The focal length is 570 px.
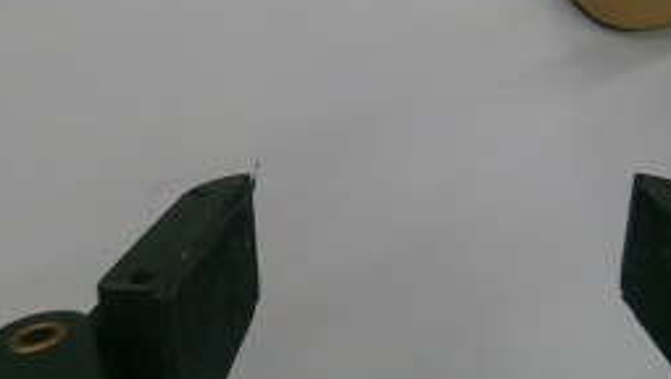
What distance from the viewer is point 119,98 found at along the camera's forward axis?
250 mm

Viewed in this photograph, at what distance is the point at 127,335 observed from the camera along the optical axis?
7.1 centimetres

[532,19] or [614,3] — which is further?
[532,19]

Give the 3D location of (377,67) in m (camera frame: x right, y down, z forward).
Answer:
(0.019, -0.054, 0.252)

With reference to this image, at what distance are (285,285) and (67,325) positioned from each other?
0.127m

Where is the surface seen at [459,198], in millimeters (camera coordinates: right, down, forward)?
(46, 3, 211)

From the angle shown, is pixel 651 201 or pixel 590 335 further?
pixel 590 335

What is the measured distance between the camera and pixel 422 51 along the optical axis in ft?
0.838

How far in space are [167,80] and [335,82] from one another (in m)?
0.074

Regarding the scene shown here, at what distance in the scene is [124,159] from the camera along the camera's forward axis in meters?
0.232

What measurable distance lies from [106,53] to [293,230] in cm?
13.0

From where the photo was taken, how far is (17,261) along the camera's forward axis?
20.9 cm

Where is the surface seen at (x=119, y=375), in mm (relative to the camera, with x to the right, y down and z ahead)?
(-26, 23, 72)

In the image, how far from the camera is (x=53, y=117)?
24.7cm

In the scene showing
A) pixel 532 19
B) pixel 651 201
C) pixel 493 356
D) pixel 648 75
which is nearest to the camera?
pixel 651 201

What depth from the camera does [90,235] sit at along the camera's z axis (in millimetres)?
212

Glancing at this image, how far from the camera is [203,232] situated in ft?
0.272

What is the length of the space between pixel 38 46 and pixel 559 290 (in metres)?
0.249

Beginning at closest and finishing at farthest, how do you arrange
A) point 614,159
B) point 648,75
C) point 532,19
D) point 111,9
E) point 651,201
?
point 651,201 < point 614,159 < point 648,75 < point 532,19 < point 111,9

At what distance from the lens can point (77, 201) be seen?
222 mm

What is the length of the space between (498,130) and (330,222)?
0.260 feet

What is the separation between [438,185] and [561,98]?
0.233 ft

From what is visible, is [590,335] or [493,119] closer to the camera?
[590,335]
